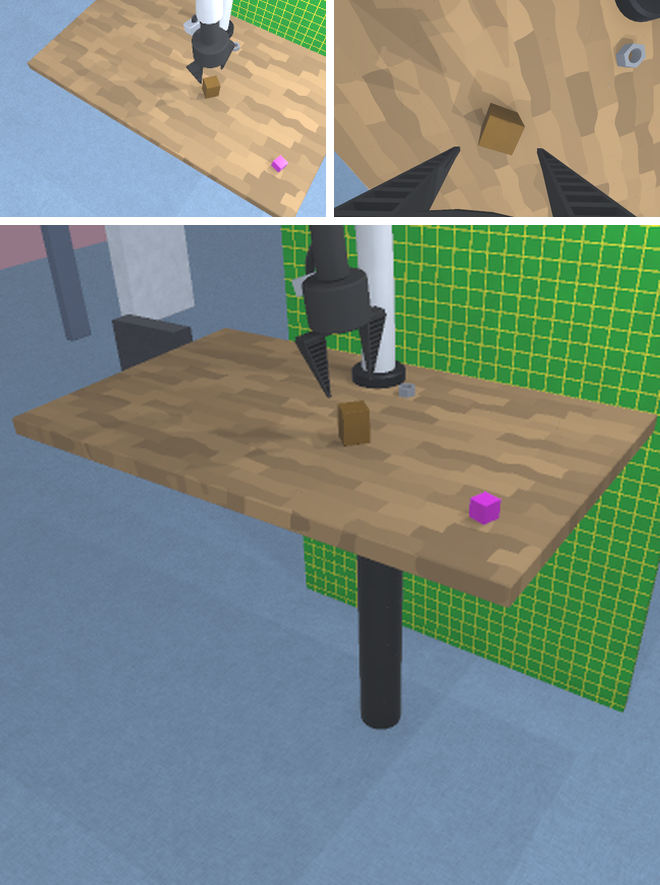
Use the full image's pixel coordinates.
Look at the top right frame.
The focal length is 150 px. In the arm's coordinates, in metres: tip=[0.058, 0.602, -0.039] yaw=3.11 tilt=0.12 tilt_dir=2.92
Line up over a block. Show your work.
Block: at (500, 129)
Where the gripper would land: (497, 135)
Gap right in the image ≈ 0.004 m
Gap up in the image ≈ 0.006 m
Image right, in the arm's axes = (cos(yaw), sin(yaw)) = (cos(3.11), sin(3.11)) = (-1.000, 0.032)
Image up, in the arm's axes = (-sin(yaw), cos(yaw)) = (-0.032, -1.000)
Move = gap right × image right + gap up × image up = 0.004 × (-1.000, 0.032) + 0.006 × (-0.032, -1.000) = (-0.004, -0.006) m
Goal = tip + move = (0.058, 0.602) + (-0.004, -0.006) = (0.054, 0.596) m
Length of the move = √((-0.004)² + (-0.006)²) = 0.007 m
Lined up to begin with (within 0.02 m)? 0.007 < 0.02, so yes
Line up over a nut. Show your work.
Nut: at (635, 57)
Where the gripper would land: (497, 135)
Gap right in the image ≈ 0.174 m
Gap up in the image ≈ 0.081 m
Image right, in the arm's axes = (cos(yaw), sin(yaw)) = (cos(3.11), sin(3.11)) = (-1.000, 0.032)
Image up, in the arm's axes = (-sin(yaw), cos(yaw)) = (-0.032, -1.000)
Move = gap right × image right + gap up × image up = 0.174 × (-1.000, 0.032) + 0.081 × (-0.032, -1.000) = (-0.177, -0.075) m
Goal = tip + move = (0.058, 0.602) + (-0.177, -0.075) = (-0.119, 0.527) m
Length of the move = √((-0.177)² + (-0.075)²) = 0.192 m
Lined up to begin with (within 0.02 m)? 0.192 ≥ 0.02, so no
